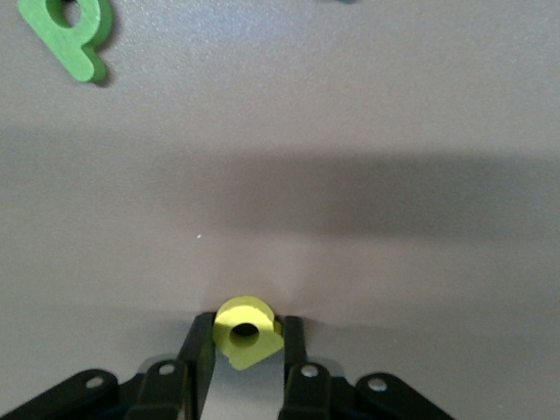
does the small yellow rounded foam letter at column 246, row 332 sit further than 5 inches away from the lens Yes
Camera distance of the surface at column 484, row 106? Maybe 5.2 inches.
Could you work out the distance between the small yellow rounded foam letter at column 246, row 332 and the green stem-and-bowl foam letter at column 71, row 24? ~5.1 inches
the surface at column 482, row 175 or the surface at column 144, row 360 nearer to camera the surface at column 482, row 175
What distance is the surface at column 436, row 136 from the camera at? It's roughly 5.3 inches from the lens.
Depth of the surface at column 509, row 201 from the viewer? The depth is 5.5 inches.
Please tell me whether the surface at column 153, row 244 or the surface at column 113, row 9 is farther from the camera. The surface at column 153, row 244, I'd say.
